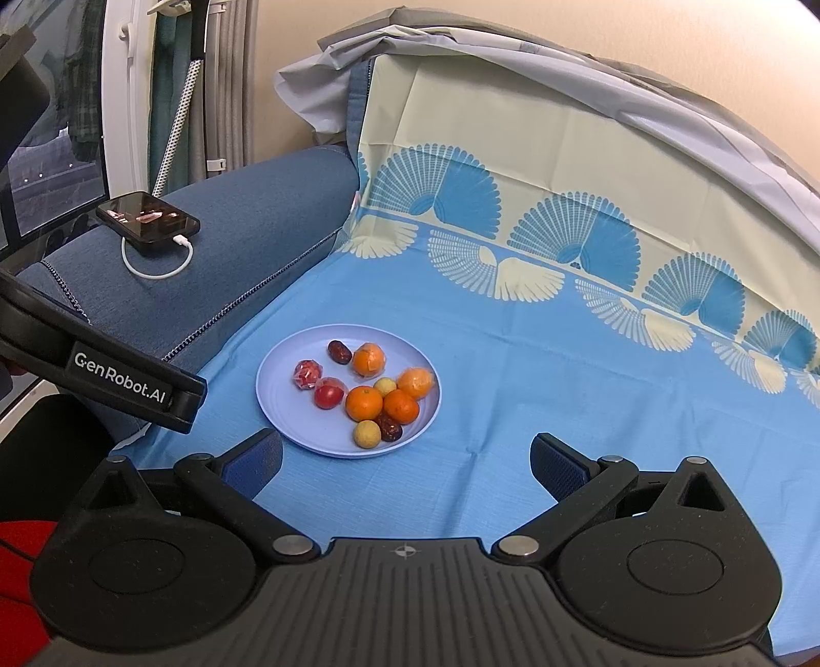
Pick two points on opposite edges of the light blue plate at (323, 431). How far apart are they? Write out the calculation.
Physical span ≈ 19.9 cm
Edge pixels: (256, 391), (440, 391)
Span in pixels = 440 - 256 = 184 px
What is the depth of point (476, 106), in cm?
63.2
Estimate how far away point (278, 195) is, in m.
0.531
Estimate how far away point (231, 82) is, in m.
0.800
